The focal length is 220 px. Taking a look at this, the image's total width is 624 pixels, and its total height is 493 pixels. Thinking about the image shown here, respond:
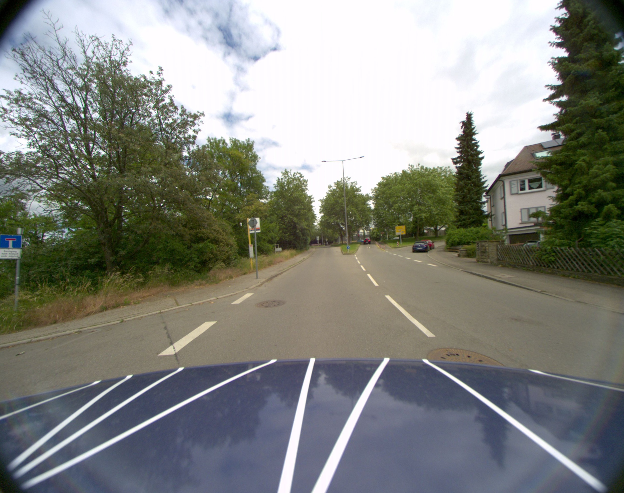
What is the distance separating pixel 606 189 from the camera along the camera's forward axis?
7.64 m

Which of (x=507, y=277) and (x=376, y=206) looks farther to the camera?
(x=376, y=206)

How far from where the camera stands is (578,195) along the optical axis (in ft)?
26.4

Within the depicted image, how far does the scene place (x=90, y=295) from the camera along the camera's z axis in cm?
792

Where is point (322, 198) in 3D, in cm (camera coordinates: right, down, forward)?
(267, -1389, 6103)

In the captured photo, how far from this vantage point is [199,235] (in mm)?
11407

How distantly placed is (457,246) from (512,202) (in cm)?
614

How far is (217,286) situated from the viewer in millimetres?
9648

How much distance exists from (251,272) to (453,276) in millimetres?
10887

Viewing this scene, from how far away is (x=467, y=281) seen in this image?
8.98 m

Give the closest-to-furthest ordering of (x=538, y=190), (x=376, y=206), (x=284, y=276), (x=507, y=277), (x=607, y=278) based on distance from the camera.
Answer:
(x=607, y=278), (x=507, y=277), (x=284, y=276), (x=538, y=190), (x=376, y=206)

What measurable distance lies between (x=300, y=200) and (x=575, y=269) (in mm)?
26515

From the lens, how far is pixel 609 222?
7.45m

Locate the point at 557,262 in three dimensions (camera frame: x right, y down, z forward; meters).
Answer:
(9.08, 0.49, 8.15)

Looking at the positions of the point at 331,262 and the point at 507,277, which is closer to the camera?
the point at 507,277

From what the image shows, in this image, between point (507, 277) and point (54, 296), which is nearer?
point (54, 296)

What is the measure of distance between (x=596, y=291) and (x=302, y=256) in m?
25.5

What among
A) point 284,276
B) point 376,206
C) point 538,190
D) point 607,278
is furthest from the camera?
point 376,206

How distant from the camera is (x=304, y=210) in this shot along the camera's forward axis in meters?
32.9

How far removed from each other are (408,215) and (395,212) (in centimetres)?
1048

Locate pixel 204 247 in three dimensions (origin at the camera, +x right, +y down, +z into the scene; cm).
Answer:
(-533, -10, 1075)

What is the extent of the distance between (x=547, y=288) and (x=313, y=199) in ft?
91.9

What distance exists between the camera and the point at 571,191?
836 centimetres
